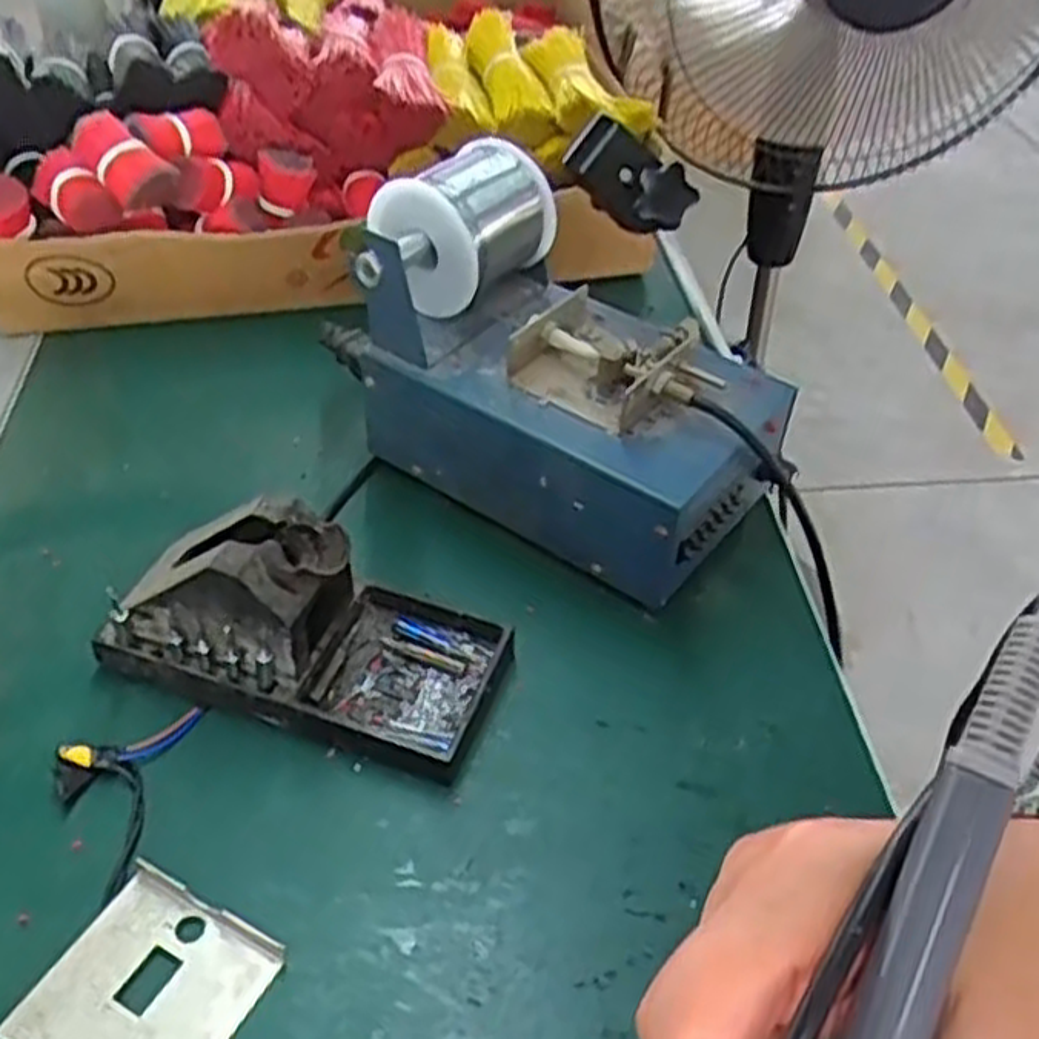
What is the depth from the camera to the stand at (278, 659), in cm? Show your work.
Edges: (147, 568), (495, 696)
Physical size parallel to the image plane ≈ 15.2 cm
Apparent size = √((495 − 147)² + (696 − 568)²) = 371 px
Focal length ≈ 1040 px
Distance from the camera = focal length × physical size ÷ apparent size = 1040 × 15.2 ÷ 371 = 42.6 cm
